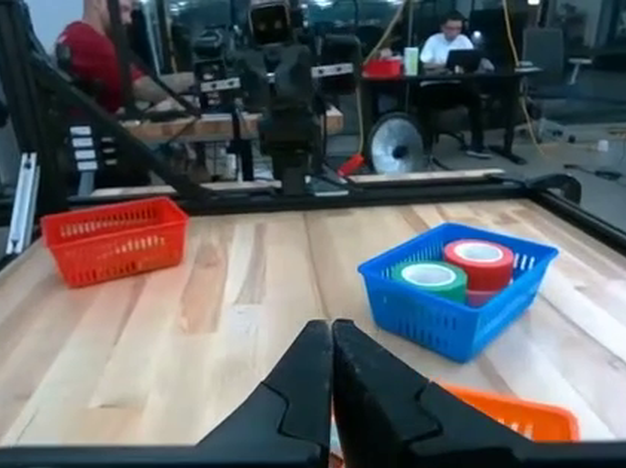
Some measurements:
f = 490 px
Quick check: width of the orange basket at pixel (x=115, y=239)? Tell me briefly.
About 14.2cm, judging by the image.
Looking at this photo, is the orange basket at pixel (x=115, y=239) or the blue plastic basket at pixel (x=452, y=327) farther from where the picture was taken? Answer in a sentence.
The orange basket is further away.
